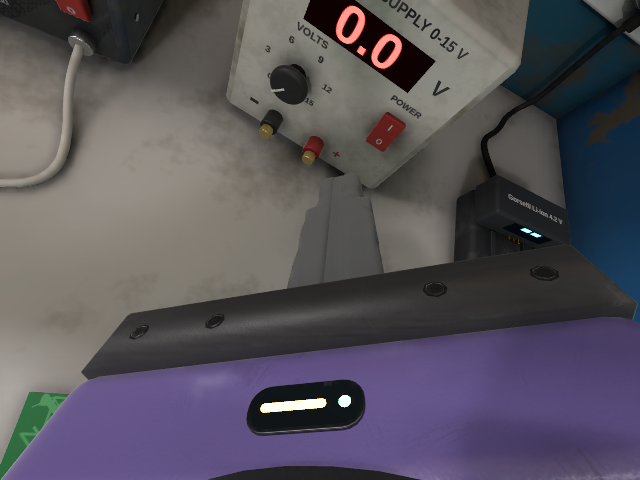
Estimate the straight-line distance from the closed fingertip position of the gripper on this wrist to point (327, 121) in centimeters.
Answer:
5.3

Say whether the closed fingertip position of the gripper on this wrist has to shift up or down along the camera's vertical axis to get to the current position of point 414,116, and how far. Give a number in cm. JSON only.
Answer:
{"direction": "up", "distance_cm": 4.2}

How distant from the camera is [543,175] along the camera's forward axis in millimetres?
352

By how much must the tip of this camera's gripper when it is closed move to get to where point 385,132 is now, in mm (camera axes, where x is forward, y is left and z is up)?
(3, -24, 37)

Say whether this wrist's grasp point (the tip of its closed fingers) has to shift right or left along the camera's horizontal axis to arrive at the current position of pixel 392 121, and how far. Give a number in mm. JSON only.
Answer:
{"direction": "right", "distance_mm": 27}

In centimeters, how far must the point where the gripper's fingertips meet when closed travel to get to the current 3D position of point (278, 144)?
7.9

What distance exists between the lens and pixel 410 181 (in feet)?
0.894

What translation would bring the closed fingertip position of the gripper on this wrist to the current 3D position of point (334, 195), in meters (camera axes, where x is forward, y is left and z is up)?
(-0.029, 0.007, -0.004)

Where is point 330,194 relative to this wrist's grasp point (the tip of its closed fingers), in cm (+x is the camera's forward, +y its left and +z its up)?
(-2.7, 0.8, -0.3)

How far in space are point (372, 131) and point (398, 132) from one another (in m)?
0.015

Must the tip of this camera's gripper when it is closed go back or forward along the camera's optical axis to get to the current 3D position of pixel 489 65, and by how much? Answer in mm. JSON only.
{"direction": "back", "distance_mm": 42}

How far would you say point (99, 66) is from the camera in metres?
0.200

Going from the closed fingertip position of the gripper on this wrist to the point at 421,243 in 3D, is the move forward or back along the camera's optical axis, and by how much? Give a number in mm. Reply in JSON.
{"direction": "forward", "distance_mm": 73}

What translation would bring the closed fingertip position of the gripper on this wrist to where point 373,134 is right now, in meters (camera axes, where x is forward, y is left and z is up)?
(0.006, -0.018, 0.037)

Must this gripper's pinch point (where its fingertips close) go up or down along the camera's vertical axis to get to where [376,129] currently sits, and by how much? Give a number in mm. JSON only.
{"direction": "up", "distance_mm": 39}

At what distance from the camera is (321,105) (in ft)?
0.633

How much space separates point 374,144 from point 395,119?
0.020 metres

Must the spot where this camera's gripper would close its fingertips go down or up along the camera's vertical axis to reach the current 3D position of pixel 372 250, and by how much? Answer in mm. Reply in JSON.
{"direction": "down", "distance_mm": 29}

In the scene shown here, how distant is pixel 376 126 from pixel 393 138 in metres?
0.012

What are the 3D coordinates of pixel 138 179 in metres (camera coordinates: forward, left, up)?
(0.189, 0.106, 0.035)
